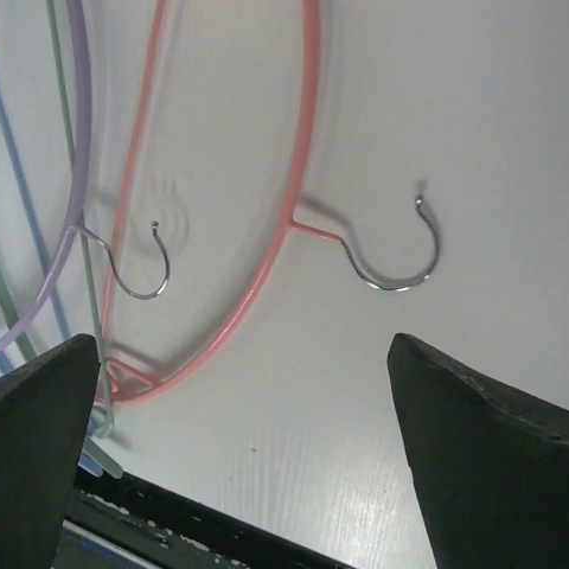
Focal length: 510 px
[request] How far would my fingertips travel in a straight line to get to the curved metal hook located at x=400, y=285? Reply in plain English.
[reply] Around 15.8 cm, I'd say.
